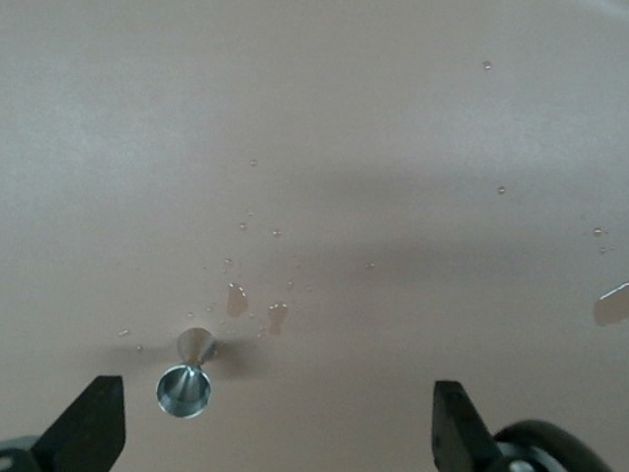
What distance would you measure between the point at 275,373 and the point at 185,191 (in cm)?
22.5

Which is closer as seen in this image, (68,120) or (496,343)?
(68,120)

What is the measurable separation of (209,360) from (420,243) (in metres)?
0.27

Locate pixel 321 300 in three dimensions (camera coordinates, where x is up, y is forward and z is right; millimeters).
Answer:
(-71, 591, 8)

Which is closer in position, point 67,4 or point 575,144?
point 67,4

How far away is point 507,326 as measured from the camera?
627 mm

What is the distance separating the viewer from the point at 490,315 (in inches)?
24.48

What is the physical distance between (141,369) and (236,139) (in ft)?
0.89

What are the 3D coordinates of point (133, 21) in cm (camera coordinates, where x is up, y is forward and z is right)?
(22.0, 52.3, -18.5)

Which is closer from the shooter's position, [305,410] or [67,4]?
[67,4]

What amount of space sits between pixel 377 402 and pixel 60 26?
53.0 centimetres

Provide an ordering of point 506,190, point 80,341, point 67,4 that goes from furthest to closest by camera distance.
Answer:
point 506,190 → point 80,341 → point 67,4

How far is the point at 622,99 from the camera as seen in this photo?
0.61 metres

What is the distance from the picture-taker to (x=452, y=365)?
2.048 feet

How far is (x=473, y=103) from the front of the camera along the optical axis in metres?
0.58

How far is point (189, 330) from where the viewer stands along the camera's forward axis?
576mm

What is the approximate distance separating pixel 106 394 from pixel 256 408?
1.585ft

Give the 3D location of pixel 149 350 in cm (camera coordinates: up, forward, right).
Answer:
(-12.3, 57.4, -17.8)

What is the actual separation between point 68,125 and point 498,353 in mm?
542

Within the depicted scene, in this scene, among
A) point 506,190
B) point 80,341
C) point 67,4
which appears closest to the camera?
point 67,4

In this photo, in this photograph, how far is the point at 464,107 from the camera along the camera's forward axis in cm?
58.2

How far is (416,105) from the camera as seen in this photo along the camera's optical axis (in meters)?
0.57

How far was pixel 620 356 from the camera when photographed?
25.72 inches
